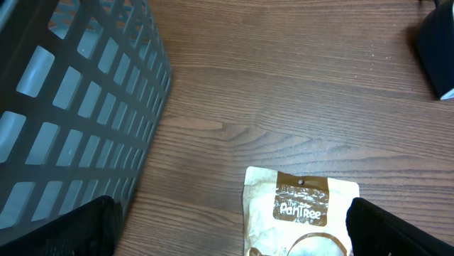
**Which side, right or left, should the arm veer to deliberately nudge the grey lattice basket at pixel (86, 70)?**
left

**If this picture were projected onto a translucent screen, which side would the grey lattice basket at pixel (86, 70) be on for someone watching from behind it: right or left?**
right

